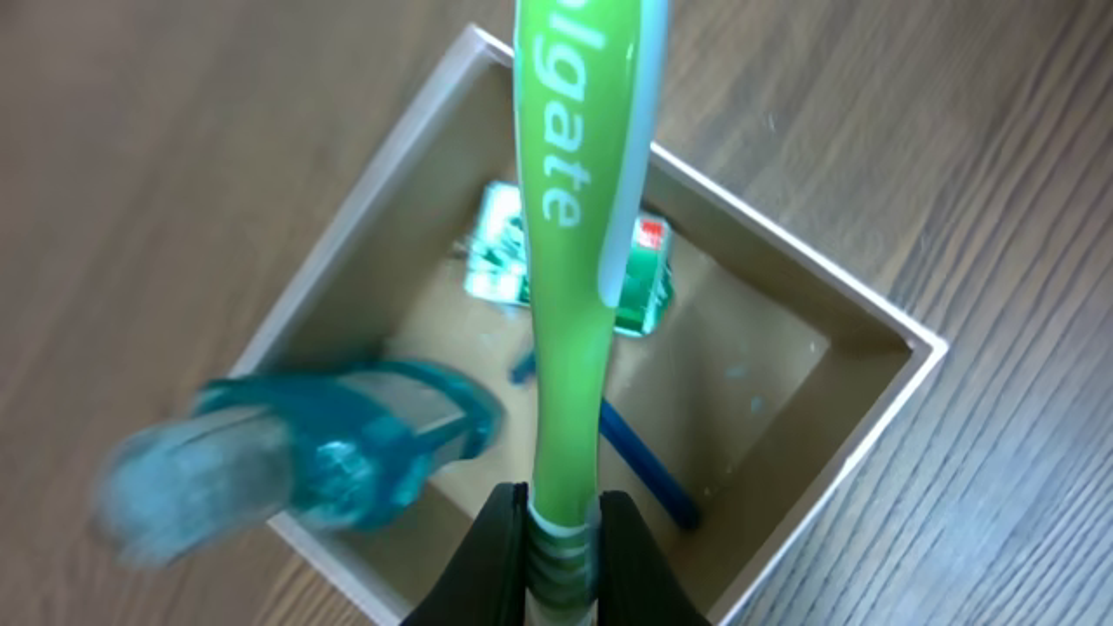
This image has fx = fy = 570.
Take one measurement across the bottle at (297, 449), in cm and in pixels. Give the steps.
True span: about 5.1 cm
Endpoints: (285, 375), (310, 526)
Apparent span = sqrt((310 - 285)^2 + (526 - 375)^2) = 153 px
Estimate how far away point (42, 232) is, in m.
0.35
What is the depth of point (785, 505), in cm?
18.6
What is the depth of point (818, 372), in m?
0.26
